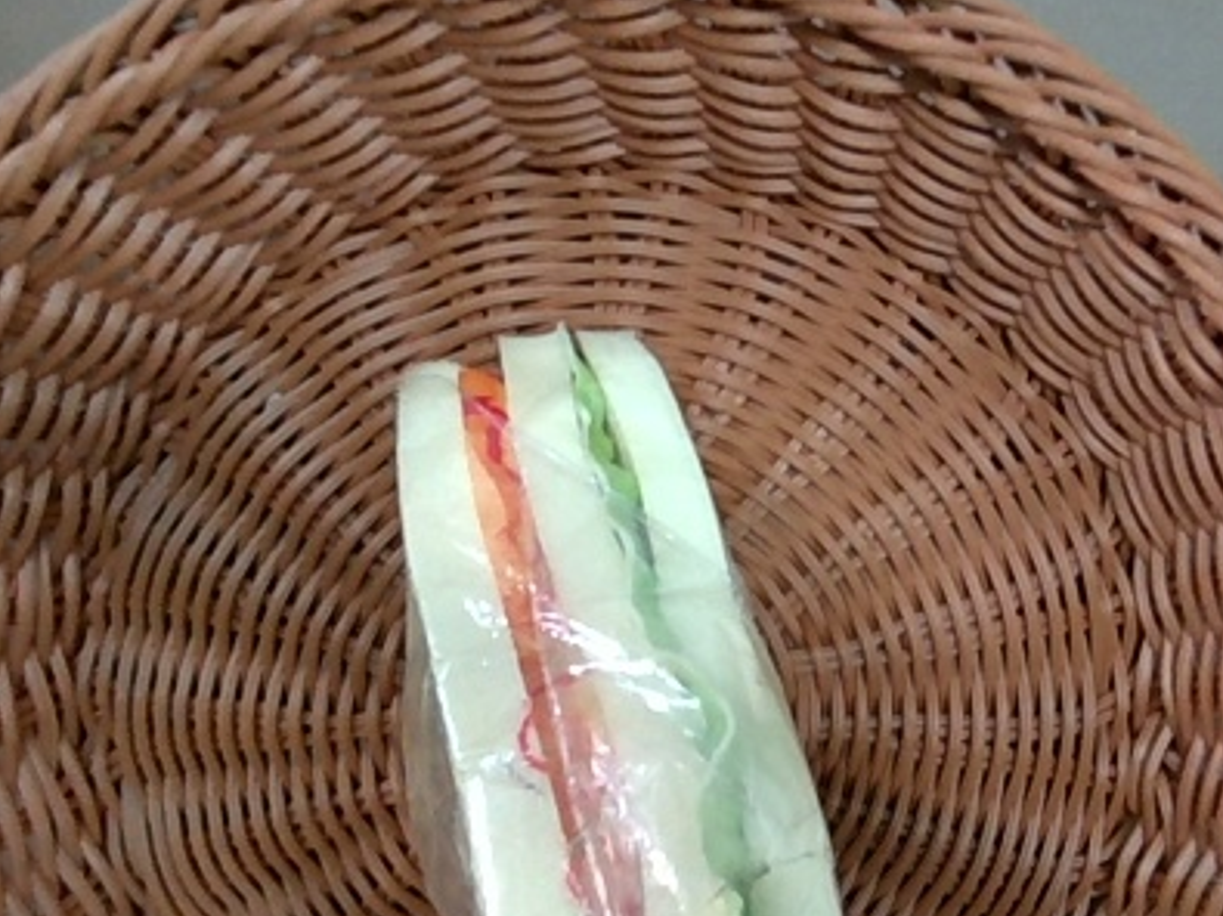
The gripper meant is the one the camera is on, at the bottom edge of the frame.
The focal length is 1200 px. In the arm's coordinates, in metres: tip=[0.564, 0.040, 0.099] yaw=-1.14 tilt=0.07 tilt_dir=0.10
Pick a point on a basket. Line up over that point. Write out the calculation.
Basket: at (1032, 428)
Spot straight below the gripper: (688, 891)
Gap right in the image ≈ 0.068 m
Gap up in the image ≈ 0.059 m
Image right, in the arm's axes = (cos(yaw), sin(yaw)) = (cos(-1.14), sin(-1.14)) = (0.418, -0.909)
Image up, in the arm's axes = (-sin(yaw), cos(yaw)) = (0.909, 0.418)
Move = gap right * image right + gap up * image up = 0.068 * (0.418, -0.909) + 0.059 * (0.909, 0.418) = (0.082, -0.037) m
Goal = tip + move = (0.564, 0.040) + (0.082, -0.037) = (0.646, 0.003) m
Length of the move = sqrt(0.082^2 + (-0.037)^2) = 0.090 m
Already lined up (within 0.02 m)? 0.090 >= 0.02, so no
